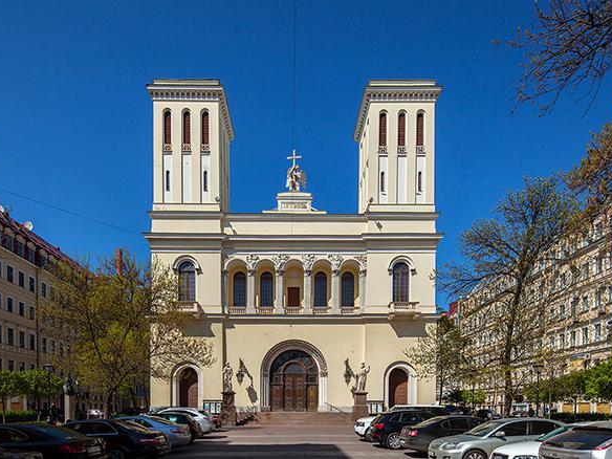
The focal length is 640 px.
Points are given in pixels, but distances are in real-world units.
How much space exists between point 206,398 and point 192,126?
19.3 m

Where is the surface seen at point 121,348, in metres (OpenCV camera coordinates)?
(-8.26, 5.31, 28.59)

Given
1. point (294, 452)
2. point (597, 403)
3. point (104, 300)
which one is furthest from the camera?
point (597, 403)

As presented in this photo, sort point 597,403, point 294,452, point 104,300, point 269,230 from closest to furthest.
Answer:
point 294,452 → point 104,300 → point 597,403 → point 269,230

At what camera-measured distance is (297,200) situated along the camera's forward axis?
5131cm

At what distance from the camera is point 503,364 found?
81.9 feet

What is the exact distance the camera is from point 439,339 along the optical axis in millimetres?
36685

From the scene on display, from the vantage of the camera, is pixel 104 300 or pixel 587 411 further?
pixel 587 411

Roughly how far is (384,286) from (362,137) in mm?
13632

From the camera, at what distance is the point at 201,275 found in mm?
45360

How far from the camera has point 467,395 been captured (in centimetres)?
5437

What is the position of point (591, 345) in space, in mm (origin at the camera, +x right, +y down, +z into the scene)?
(18689, 7579, 42389)

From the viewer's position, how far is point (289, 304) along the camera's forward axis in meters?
48.8

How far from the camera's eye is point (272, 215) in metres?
47.3

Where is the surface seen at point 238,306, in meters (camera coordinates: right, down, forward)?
(-4.97, 5.67, 47.24)

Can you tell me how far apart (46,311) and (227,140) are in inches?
1094

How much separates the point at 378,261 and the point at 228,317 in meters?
11.4

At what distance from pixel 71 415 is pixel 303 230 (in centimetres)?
2272

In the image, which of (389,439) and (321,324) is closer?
(389,439)

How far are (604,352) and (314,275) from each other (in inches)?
791

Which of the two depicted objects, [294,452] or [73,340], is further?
[73,340]

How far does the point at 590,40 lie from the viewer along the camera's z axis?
6.96 m

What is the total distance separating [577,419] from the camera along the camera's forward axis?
3309cm
